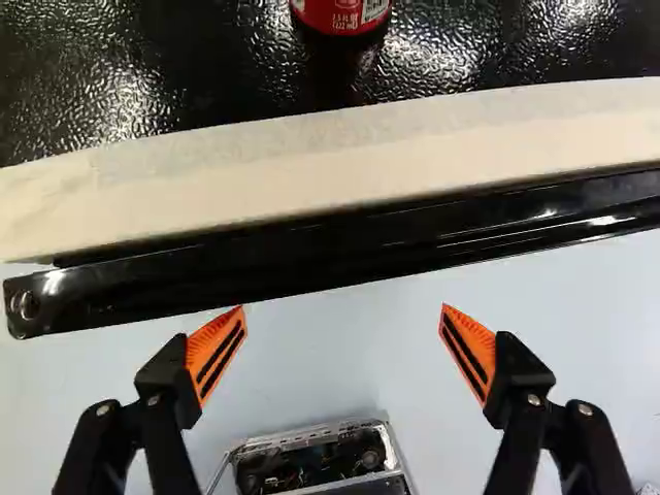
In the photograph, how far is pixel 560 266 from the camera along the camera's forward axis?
95.7 cm

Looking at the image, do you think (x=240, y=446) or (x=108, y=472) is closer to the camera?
(x=108, y=472)

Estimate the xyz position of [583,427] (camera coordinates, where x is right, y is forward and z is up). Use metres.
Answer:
(0.094, 0.092, -0.066)

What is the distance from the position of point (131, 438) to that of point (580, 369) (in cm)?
139.1

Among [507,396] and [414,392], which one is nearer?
[507,396]

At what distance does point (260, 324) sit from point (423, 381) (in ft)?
2.096

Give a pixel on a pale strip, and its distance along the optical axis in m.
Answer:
[309,166], 0.127 m

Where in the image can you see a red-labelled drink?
(339,13)

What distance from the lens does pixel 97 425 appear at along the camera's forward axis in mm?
93

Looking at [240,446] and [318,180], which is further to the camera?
[240,446]

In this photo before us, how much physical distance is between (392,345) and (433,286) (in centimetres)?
27.2

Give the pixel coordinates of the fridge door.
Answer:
(339,253)

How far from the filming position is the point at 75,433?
90 millimetres

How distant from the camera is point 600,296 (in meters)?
0.961

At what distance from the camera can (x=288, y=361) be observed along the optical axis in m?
0.895

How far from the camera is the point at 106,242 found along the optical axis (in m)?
0.123

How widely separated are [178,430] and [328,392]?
909 millimetres

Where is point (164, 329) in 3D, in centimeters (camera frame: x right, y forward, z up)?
(-62.7, 87.5, -25.8)

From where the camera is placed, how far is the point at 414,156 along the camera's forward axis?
13.0 centimetres

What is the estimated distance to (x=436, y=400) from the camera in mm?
914
